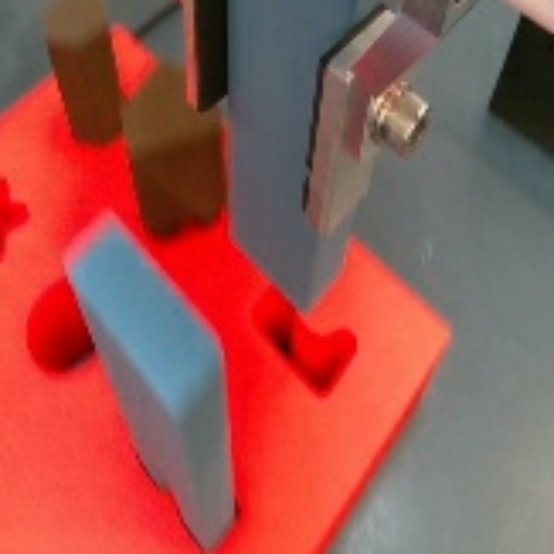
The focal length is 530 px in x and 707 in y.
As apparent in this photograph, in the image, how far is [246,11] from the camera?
0.439ft

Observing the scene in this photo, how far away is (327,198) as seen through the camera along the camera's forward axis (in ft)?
0.427

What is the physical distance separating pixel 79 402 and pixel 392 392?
127mm

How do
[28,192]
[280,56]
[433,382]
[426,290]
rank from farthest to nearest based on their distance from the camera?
[426,290] > [433,382] > [28,192] > [280,56]

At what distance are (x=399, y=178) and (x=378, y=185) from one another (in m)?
0.014

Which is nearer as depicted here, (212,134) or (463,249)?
(212,134)

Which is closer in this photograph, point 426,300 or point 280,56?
point 280,56

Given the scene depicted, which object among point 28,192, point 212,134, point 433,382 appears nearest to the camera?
point 212,134

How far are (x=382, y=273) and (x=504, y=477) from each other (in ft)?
0.310

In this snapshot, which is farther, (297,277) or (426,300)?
(426,300)

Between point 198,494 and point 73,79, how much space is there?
167mm

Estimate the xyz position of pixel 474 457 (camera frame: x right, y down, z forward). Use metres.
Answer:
(0.094, 0.064, 0.264)

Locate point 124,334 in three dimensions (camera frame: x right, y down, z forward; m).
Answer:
(-0.034, 0.009, 0.115)

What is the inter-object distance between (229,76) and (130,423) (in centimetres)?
8.8

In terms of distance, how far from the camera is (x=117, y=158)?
26.8 centimetres

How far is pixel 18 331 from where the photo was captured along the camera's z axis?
0.226 metres

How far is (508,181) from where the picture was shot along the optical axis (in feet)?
1.103

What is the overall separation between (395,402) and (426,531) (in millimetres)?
60

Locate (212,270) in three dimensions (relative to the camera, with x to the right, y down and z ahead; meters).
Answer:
(-0.030, -0.002, 0.243)

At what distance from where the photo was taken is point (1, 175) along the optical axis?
261mm

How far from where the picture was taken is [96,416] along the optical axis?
0.212 m

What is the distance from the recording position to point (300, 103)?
5.38 inches

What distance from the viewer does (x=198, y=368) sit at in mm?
113
